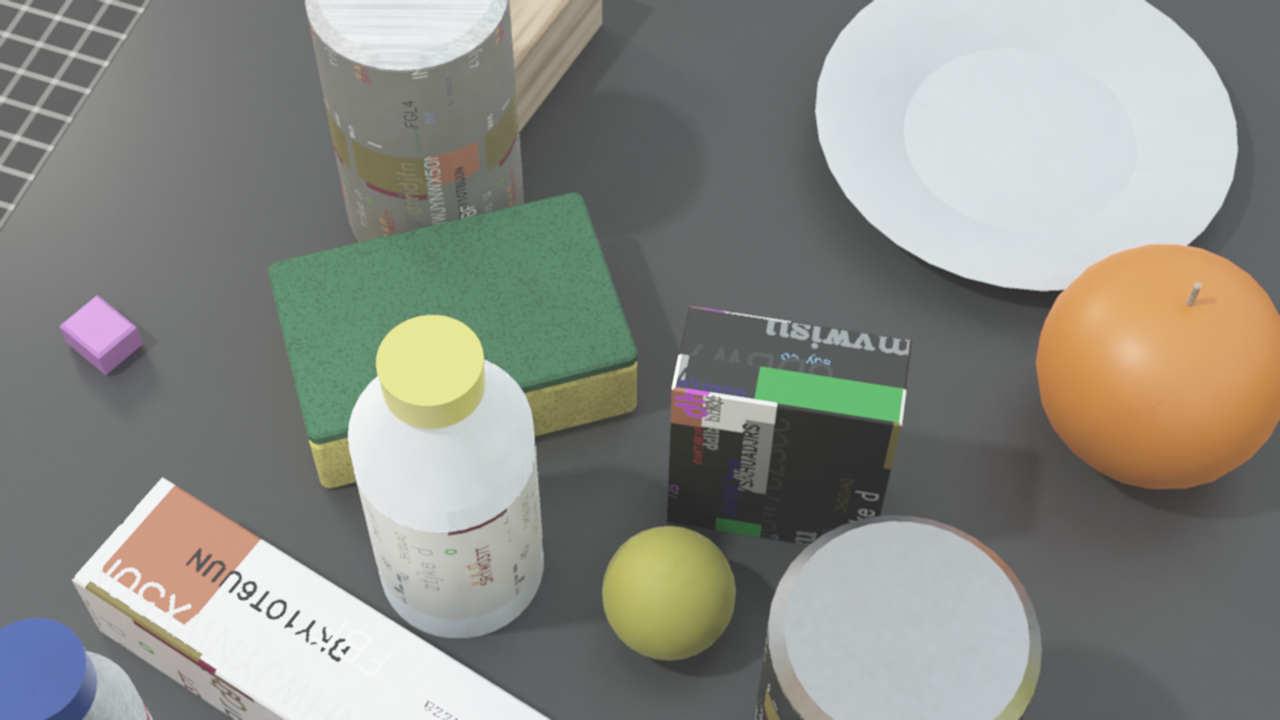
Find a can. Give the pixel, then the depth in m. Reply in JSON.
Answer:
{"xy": [419, 109], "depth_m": 0.639}

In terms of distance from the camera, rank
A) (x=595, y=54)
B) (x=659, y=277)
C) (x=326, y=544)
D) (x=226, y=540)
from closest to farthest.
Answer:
(x=226, y=540)
(x=326, y=544)
(x=659, y=277)
(x=595, y=54)

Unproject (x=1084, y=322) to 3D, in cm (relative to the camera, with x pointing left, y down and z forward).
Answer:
(-14.4, -1.2, 63.7)

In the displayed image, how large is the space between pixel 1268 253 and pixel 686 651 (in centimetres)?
27.9

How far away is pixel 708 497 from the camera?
64.8 cm

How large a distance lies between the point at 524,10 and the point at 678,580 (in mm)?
246

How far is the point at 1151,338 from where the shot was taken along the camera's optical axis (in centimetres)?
62.3

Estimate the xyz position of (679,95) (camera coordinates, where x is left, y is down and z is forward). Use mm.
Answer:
(-15, -104, 769)

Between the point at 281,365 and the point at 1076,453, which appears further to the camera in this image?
the point at 281,365

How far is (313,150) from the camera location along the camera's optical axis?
75.3cm

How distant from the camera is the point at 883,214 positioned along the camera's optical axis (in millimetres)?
720

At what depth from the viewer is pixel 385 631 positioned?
1.982 ft

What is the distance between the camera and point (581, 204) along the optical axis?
695 mm

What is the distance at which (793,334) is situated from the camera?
1.985 ft

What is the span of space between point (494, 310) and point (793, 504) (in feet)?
0.401

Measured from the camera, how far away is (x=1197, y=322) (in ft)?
2.044

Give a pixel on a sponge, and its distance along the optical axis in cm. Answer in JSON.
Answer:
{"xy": [479, 281], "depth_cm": 67.7}

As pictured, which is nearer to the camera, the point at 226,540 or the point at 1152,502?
the point at 226,540

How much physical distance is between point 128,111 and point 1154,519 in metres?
0.414
